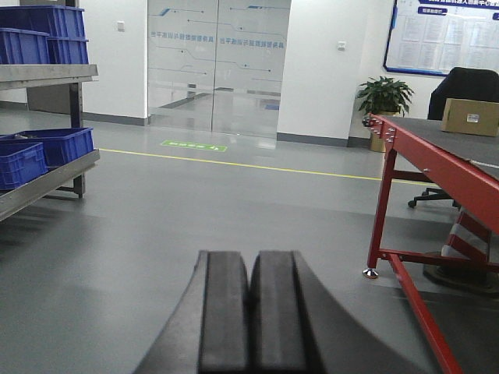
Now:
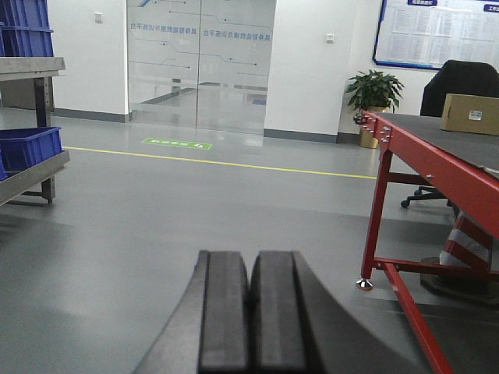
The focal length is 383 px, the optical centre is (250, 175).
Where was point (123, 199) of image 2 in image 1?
[146, 196]
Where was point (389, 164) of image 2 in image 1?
[393, 162]
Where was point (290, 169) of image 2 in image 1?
[302, 170]
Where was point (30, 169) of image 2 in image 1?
[67, 165]
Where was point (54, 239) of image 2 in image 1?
[86, 229]
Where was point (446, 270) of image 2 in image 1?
[447, 261]
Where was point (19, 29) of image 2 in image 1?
[60, 39]
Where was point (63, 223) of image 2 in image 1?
[92, 215]
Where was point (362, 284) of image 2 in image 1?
[368, 273]
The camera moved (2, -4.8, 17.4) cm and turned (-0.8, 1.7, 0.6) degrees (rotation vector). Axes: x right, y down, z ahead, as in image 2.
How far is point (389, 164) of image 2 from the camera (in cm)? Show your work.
Match in image 1: (393, 162)
Lens distortion: small
Without the rotation = (393, 162) rotated by (0.8, -1.7, -0.6) degrees = (380, 155)
Disparity in x = 380 - 389 = -9 px, too small to triangulate
Depth by eye ~ 169.4 cm
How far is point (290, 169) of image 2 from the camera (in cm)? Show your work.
Match in image 1: (302, 170)
Lens distortion: small
Without the rotation = (302, 170) rotated by (0.8, -1.7, -0.6) degrees = (290, 164)
Disparity in y = 164 - 169 = -5 px, too small to triangulate
Depth by eye ~ 360.6 cm
